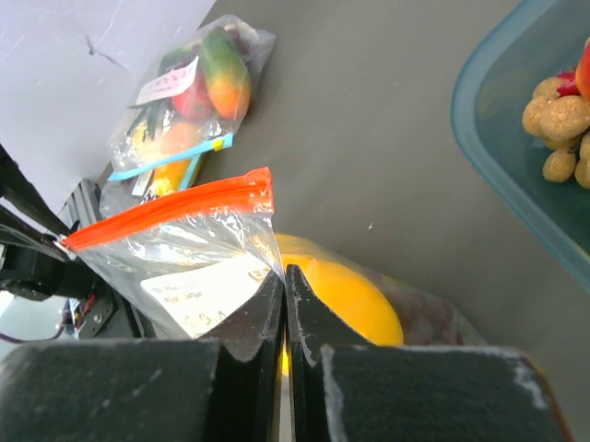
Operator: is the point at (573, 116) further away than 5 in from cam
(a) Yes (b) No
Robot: (a) Yes
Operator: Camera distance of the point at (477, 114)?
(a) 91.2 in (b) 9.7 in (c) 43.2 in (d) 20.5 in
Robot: (b) 9.7 in
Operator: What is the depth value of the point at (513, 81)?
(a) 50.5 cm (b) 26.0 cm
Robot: (b) 26.0 cm
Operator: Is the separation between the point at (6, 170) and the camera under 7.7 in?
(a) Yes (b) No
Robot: (b) No
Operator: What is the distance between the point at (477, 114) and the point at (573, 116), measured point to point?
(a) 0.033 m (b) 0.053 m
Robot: (b) 0.053 m
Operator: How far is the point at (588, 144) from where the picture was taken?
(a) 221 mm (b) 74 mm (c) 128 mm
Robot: (a) 221 mm
